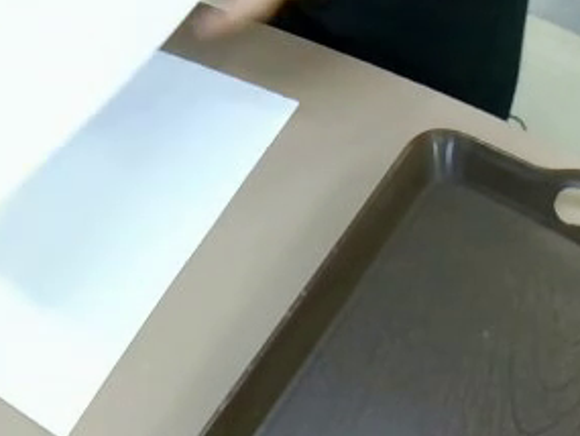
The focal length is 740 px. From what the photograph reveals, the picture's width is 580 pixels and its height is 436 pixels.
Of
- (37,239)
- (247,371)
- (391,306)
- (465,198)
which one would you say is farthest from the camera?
(37,239)

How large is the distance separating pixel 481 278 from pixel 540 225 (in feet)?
0.190

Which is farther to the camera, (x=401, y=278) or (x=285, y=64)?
(x=285, y=64)

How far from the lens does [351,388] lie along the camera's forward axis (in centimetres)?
42.3

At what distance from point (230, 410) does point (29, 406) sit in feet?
0.474

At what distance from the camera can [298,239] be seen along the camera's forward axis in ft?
1.600

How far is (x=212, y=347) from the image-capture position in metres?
0.454

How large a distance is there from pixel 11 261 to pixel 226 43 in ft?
0.808

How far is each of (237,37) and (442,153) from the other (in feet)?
0.695

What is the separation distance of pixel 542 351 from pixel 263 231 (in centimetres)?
19.9

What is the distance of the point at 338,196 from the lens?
0.502 meters

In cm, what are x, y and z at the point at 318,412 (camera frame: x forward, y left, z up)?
(41.8, -1.7, -11.3)

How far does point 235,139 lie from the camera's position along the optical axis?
0.540 metres

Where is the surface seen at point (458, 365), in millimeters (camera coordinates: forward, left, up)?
(422, -101, -86)

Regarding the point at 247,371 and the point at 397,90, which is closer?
the point at 247,371

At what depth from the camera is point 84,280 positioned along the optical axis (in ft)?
1.613

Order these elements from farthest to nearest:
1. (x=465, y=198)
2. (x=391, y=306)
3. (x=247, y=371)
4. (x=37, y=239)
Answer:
(x=37, y=239), (x=465, y=198), (x=391, y=306), (x=247, y=371)

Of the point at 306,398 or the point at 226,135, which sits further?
the point at 226,135

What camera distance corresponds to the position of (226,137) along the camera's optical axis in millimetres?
542

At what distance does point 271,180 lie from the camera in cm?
51.6

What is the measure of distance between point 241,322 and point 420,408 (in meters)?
0.126

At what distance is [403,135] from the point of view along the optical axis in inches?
20.65

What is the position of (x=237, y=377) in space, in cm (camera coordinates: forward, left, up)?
(44.1, 3.2, -9.8)
